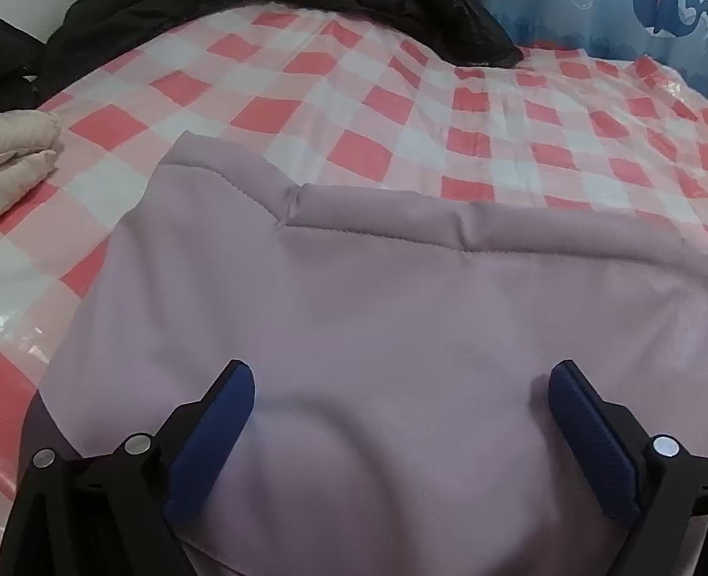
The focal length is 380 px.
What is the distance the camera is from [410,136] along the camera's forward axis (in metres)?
0.397

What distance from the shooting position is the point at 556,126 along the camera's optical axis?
17.55 inches

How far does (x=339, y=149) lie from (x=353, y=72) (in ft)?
0.517

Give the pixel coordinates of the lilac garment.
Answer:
(402,326)

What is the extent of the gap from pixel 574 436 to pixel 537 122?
0.483 m

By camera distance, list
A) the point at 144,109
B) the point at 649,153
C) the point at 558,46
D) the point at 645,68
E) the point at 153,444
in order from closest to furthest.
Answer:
the point at 153,444
the point at 144,109
the point at 649,153
the point at 645,68
the point at 558,46

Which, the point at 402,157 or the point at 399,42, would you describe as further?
the point at 399,42

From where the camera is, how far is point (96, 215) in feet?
0.744

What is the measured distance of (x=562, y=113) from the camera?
0.470m

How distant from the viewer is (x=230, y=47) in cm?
41.6

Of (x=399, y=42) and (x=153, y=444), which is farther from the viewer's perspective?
(x=399, y=42)

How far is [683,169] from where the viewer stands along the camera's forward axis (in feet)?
1.286

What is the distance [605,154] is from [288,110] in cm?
39.9

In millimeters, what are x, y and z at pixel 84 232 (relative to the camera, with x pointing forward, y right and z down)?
(214, -185, -33)

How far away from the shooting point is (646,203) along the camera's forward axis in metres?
0.343

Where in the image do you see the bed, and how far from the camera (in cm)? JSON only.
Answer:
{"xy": [526, 127], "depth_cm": 44.3}

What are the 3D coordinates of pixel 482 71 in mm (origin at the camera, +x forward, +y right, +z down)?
(555, 211, -366)

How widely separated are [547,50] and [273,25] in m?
0.574

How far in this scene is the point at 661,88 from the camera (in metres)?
0.478
